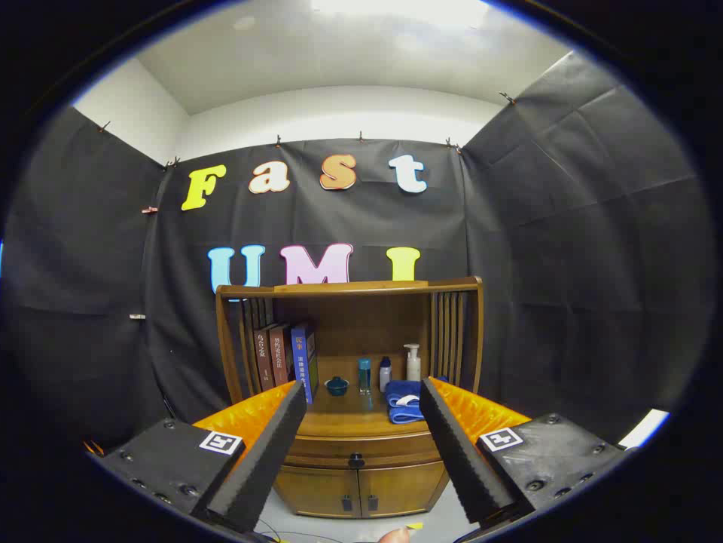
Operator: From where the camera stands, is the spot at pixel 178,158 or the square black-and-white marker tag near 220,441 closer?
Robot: the square black-and-white marker tag near 220,441
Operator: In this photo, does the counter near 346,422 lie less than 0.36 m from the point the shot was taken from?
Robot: no
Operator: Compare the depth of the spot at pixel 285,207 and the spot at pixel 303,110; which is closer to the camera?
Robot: the spot at pixel 285,207
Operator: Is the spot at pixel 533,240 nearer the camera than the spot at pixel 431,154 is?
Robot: yes
